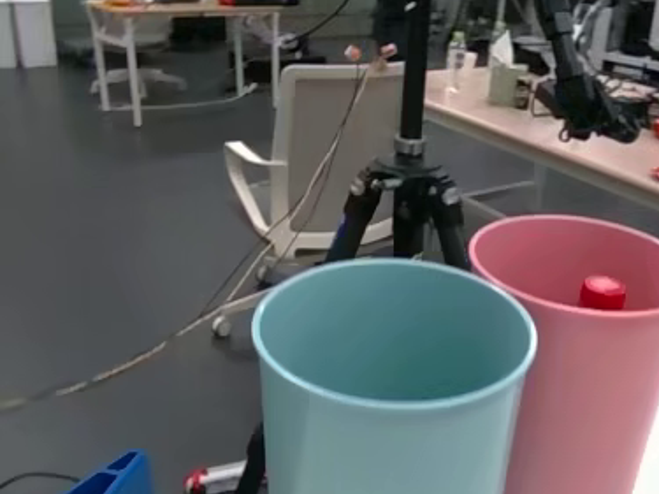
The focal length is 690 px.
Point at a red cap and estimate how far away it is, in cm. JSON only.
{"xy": [601, 290], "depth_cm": 47.6}
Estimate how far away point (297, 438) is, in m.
0.361
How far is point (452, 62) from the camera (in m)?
2.528
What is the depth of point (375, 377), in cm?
49.7
